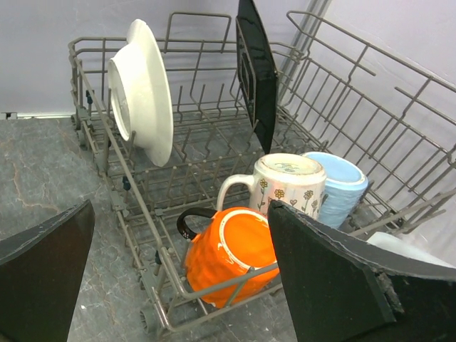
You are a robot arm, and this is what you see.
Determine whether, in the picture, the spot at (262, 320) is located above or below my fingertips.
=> Below
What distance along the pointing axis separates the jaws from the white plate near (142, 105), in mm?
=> ~224 millimeters
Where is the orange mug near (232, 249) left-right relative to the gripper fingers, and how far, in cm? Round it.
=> 5 centimeters to the right
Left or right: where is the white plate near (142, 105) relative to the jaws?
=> Left
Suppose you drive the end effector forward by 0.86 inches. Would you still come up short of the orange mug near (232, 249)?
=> Yep
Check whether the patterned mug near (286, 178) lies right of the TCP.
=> Yep
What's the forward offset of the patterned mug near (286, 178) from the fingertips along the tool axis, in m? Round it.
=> ~0.13 meters
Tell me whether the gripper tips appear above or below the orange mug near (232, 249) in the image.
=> Above
